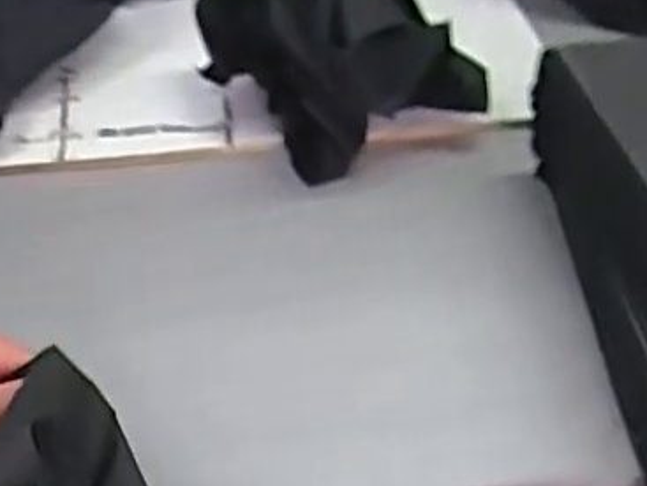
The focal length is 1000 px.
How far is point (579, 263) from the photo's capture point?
0.582 metres

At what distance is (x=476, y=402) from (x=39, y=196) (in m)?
0.315

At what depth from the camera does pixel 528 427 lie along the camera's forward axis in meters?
0.511

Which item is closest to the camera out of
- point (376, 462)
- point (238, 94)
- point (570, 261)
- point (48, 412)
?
point (48, 412)

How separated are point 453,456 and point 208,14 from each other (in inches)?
14.34

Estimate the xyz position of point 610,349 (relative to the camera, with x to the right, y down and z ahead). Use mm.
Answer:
(156, 58, 547)

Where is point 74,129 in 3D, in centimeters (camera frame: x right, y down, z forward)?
(-16.9, -7.7, 68.1)

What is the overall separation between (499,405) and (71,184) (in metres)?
0.318

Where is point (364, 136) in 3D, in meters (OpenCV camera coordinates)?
(0.026, -0.070, 0.672)

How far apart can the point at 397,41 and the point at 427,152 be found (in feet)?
0.317

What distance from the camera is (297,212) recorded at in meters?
0.626

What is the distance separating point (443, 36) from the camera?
63.8 cm

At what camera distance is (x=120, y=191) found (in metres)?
0.661

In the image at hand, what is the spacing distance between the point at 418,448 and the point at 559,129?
0.732ft

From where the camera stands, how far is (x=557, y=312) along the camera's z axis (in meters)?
0.566

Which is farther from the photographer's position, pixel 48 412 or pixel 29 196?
pixel 29 196

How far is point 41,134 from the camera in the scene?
677mm

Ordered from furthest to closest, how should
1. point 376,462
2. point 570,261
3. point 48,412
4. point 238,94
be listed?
point 238,94 → point 570,261 → point 376,462 → point 48,412

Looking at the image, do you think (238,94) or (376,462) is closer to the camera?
(376,462)

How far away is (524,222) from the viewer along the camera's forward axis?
2.045 ft

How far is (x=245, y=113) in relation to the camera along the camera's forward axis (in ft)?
2.278

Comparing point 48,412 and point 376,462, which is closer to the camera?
point 48,412

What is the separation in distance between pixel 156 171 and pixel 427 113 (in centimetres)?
18.8
